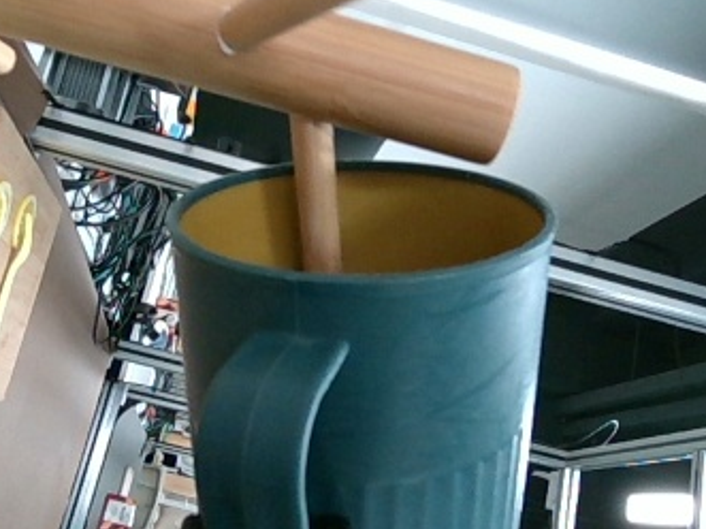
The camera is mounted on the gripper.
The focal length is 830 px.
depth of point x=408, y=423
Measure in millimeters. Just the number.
128

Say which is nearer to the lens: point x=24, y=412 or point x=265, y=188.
point x=265, y=188

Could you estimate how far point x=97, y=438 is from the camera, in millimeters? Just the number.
2313

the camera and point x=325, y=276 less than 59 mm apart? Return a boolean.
false

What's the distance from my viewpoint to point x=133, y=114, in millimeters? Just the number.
1028

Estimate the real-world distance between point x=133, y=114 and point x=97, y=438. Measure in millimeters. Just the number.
1522

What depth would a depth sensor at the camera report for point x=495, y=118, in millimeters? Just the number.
184

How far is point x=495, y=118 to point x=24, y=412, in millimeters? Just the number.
1127

